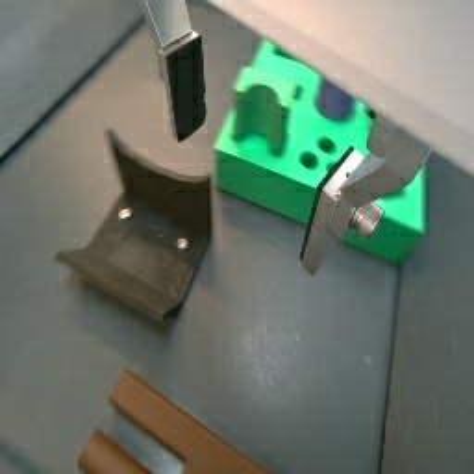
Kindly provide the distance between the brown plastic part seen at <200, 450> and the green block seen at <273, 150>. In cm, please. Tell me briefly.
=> My estimate is 23.4 cm.
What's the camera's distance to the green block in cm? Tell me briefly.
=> Somewhere near 32.6 cm.
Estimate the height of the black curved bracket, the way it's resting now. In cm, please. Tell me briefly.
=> Its top is 6.2 cm up.
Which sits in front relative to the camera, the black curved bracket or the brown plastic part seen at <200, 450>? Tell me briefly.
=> Going with the brown plastic part.
